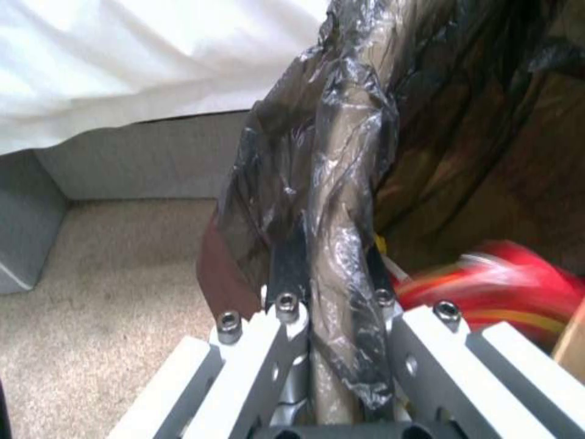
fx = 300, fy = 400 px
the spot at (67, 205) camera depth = 0.565 m.
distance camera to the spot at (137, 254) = 0.529 m.
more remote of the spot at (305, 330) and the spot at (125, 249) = The spot at (125, 249).
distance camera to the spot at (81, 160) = 0.509 m.
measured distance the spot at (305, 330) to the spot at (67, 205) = 0.640 m.
